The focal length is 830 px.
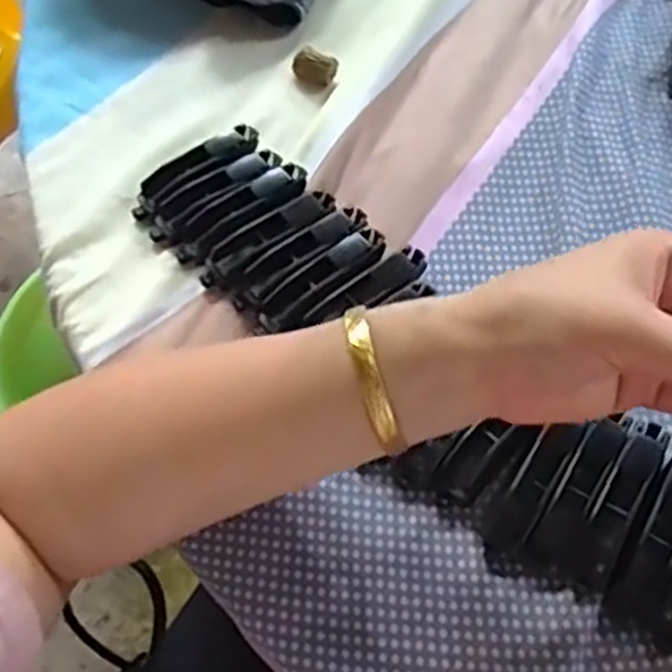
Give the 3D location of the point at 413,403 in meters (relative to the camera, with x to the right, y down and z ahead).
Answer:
(0.028, 0.023, 0.296)

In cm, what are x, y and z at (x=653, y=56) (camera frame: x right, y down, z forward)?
(18.2, -16.0, 45.1)

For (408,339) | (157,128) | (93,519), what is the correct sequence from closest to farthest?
(408,339) → (93,519) → (157,128)

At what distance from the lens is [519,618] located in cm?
33.2

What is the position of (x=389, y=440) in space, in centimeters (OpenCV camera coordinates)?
(2.1, 3.8, 31.2)

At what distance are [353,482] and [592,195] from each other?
18.9 centimetres

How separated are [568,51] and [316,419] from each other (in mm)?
278

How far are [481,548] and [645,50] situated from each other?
0.974ft

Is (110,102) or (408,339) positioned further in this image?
(110,102)

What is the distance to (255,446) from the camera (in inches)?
12.38

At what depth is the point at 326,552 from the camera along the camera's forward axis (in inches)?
13.99

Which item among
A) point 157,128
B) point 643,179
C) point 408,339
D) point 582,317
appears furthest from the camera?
point 157,128

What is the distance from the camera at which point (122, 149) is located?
46.8 centimetres

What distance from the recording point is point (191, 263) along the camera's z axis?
423mm

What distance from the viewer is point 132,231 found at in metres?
0.440

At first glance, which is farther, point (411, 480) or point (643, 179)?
point (643, 179)

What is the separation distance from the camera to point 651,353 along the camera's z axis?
0.833ft

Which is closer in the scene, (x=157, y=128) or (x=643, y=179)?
(x=643, y=179)

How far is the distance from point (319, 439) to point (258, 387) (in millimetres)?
30

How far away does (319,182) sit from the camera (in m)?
0.431

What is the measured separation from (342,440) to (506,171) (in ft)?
0.623

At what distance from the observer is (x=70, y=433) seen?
0.319m

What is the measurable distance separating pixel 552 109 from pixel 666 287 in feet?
0.623
